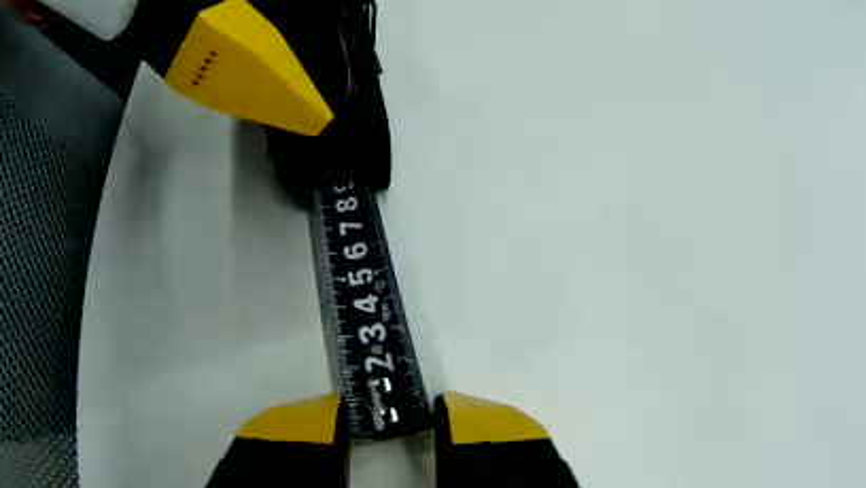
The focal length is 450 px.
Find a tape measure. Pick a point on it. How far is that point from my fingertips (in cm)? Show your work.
Where the fingertips would meet: pixel (408, 390), depth ≈ 12.5 cm
Tape measure: pixel (372, 351), depth ≈ 12.4 cm
Ahead = object depth - fingertip depth = 12.4 - 12.5 = -0.1 cm
Right of the fingertips ≈ -1.1 cm
Down from the fingertips ≈ -1.4 cm
Total distance = √(ahead² + right² + down²) = √((-0.1)² + (-1.1)² + (-1.4)²) = 1.8 cm
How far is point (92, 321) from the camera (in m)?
0.154
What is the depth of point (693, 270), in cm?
13.9
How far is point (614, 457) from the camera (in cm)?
10.7
